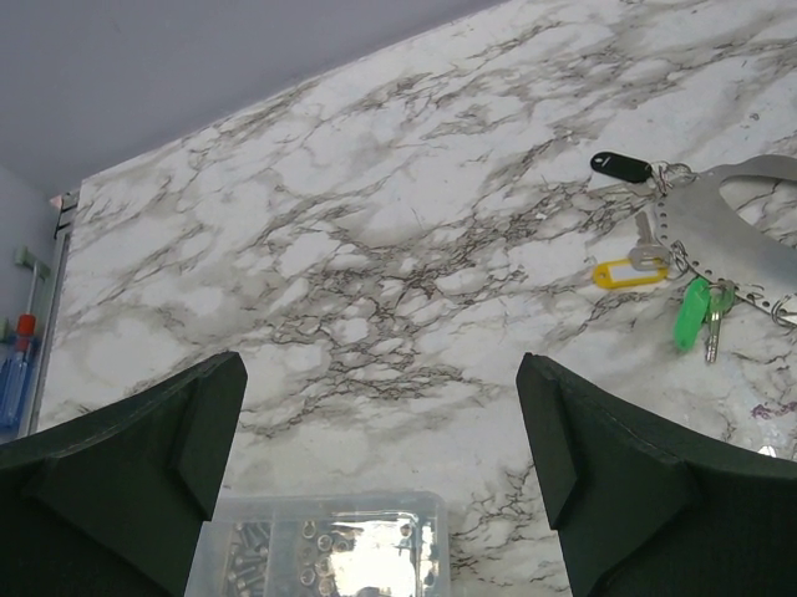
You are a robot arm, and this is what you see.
> Which do the jaws come closer to, the key at (x=724, y=292) or the box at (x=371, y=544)?
Among the key at (x=724, y=292) and the box, the end effector's fingertips are closer to the box.
